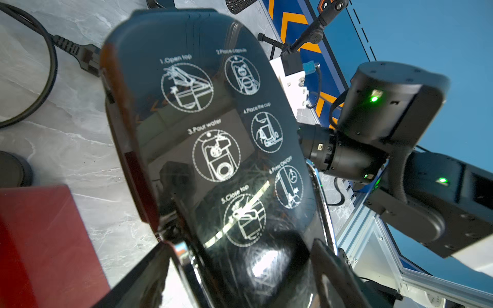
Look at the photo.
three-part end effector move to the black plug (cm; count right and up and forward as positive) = [-21.5, 9.3, 20.9]
